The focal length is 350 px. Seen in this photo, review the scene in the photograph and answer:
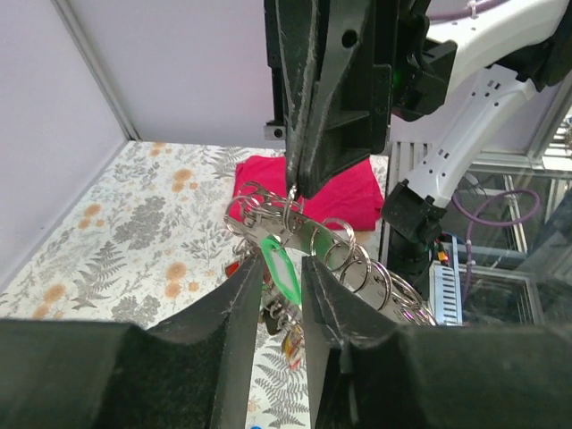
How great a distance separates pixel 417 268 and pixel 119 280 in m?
0.55

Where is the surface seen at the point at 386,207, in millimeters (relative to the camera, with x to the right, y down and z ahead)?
(154, -18, 546)

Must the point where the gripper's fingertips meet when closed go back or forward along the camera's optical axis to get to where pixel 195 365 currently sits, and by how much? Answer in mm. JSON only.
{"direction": "back", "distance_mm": 102}

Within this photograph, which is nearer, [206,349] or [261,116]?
[206,349]

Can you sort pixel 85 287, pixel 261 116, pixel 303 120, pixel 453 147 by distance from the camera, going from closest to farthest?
pixel 303 120
pixel 453 147
pixel 85 287
pixel 261 116

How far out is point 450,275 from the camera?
0.58 meters

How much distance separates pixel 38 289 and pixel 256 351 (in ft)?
1.50

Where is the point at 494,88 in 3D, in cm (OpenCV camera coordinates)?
(26.6, -16.8, 44.2)

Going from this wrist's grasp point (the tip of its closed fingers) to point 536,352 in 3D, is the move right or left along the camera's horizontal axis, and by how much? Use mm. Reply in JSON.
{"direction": "right", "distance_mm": 27}

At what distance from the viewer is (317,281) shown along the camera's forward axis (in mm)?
109

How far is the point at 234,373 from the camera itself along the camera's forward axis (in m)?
0.08

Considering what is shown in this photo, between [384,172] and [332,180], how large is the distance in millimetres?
126

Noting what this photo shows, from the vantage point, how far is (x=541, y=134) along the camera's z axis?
712mm

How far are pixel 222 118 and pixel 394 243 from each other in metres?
0.55

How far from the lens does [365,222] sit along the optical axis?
2.183ft

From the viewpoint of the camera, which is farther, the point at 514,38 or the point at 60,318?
the point at 60,318

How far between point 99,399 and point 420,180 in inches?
20.84

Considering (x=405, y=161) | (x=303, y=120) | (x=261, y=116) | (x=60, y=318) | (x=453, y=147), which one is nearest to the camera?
(x=303, y=120)

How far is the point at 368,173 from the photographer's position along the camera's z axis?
29.59 inches

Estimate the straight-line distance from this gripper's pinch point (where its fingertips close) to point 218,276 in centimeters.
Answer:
51.3

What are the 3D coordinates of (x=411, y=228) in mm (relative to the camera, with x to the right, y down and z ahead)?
(182, 13, 511)

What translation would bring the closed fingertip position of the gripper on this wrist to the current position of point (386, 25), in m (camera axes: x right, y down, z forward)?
(0.058, -0.125, 0.040)

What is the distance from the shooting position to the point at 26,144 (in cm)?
72.2

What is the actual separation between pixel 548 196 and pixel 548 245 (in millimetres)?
155

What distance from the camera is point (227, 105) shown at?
2.827ft

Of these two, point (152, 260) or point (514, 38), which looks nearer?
point (514, 38)

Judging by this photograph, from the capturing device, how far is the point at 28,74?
27.95 inches
